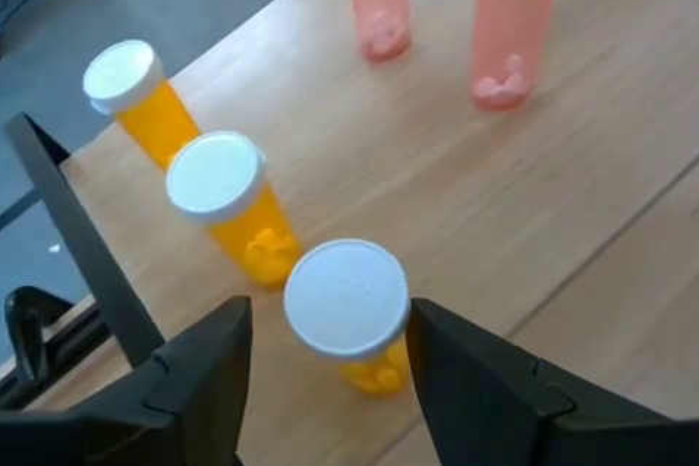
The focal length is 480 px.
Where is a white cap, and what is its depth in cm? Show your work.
Location: (123, 75)
Edges: (88, 95), (155, 56)
Size in pixels = √((155 - 88)² + (95 - 56)²) = 78 px
Physical size ≈ 2.6 cm
Depth = focal length · physical size / size in pixels = 480 · 2.6 / 78 = 16.0 cm
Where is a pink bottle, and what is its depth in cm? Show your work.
Location: (501, 57)
Edges: (474, 38), (544, 42)
Size in pixels = √((544 - 474)² + (42 - 38)²) = 70 px
Physical size ≈ 2.4 cm
Depth = focal length · physical size / size in pixels = 480 · 2.4 / 70 = 16.5 cm
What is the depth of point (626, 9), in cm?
18.6
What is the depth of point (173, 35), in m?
1.931
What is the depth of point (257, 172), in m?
0.123
